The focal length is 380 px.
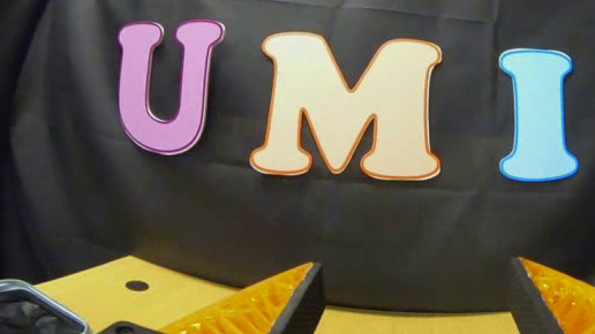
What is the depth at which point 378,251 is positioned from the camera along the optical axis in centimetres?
69.9

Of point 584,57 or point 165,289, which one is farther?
point 165,289

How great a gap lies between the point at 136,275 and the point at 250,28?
0.683m

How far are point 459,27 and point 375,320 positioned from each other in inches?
27.86

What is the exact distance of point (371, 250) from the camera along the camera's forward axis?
702 mm

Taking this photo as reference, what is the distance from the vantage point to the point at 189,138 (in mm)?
740

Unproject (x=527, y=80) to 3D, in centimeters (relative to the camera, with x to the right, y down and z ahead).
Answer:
(45.3, -18.9, 61.0)

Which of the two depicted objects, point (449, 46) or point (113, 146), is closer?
point (449, 46)

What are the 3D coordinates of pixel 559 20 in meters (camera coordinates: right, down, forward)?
(0.552, -0.352, 0.585)

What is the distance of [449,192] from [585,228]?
1.096 feet

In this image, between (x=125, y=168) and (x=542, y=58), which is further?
(x=125, y=168)

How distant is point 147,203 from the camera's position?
2.590ft

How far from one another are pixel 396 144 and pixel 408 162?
46mm

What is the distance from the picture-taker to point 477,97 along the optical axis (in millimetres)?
639

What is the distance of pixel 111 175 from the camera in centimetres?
81.3

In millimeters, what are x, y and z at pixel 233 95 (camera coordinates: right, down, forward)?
(-133, -156, 726)

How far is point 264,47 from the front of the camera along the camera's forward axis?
2.316 ft

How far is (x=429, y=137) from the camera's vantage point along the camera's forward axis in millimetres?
663

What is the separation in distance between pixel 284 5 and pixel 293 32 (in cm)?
7.6

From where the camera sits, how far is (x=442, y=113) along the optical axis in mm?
655

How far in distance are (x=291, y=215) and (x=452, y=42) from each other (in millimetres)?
508
